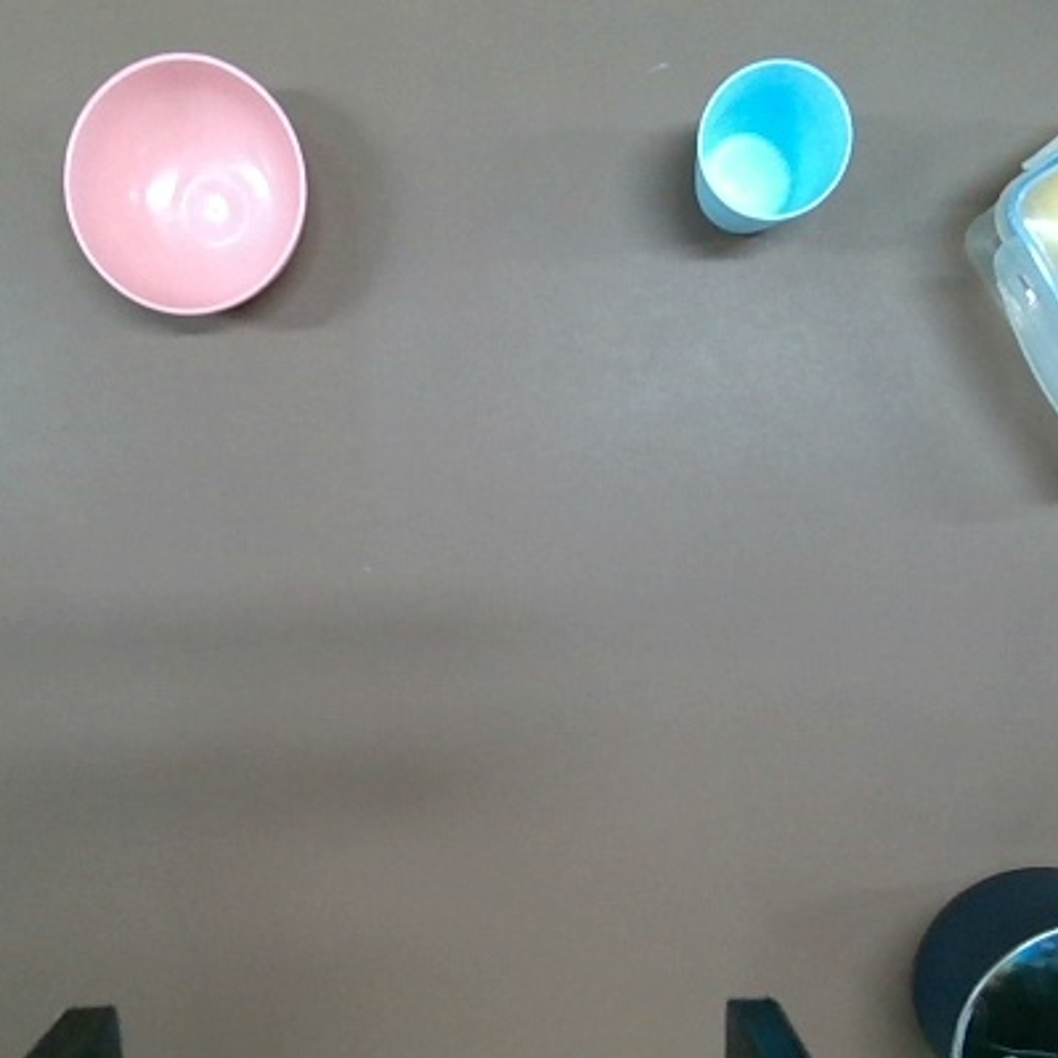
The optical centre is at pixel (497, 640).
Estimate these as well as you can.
Q: Along the camera axes (x right, y down, z forward), how far is the light-blue cup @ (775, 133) from the camera in each direction? Give signed values in m.
A: 0.156, -0.284, 0.571
